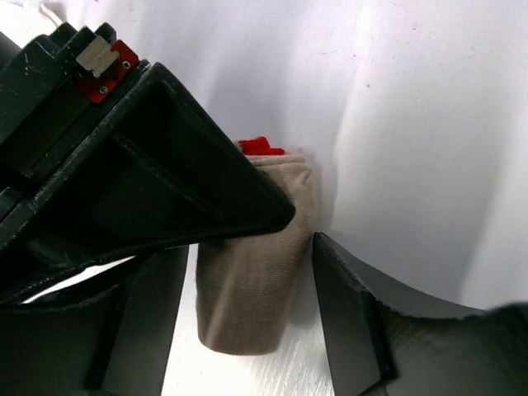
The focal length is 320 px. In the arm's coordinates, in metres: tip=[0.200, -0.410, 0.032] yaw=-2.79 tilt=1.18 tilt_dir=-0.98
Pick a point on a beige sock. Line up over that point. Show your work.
Beige sock: at (246, 275)
Where the gripper would land: (249, 238)
Error right in the image ~ 0.006 m
Error up in the image ~ -0.017 m
Image right, in the arm's axes = (cos(yaw), sin(yaw)) = (cos(-2.79), sin(-2.79)) = (-0.939, -0.344)
Image up, in the arm's axes = (-sin(yaw), cos(yaw)) = (0.344, -0.939)
Move = error right * image right + error up * image up = 0.006 * (-0.939, -0.344) + (-0.017) * (0.344, -0.939) = (-0.011, 0.014) m
Goal = tip + move = (0.200, -0.410) + (-0.011, 0.014) = (0.189, -0.396) m
Length of the move = sqrt((-0.011)**2 + 0.014**2) = 0.018 m
Lined up before the move (within 0.02 m)? 0.018 < 0.02, so yes
